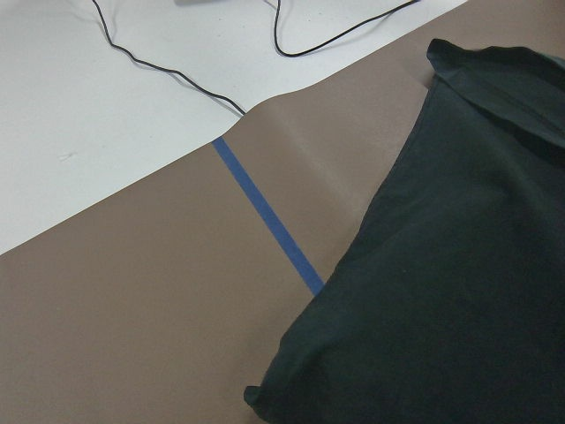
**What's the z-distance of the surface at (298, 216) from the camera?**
Roughly 30 cm from the viewpoint.

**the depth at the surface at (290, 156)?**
Looks like 33 cm.

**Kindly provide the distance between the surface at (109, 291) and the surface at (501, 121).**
~32 cm

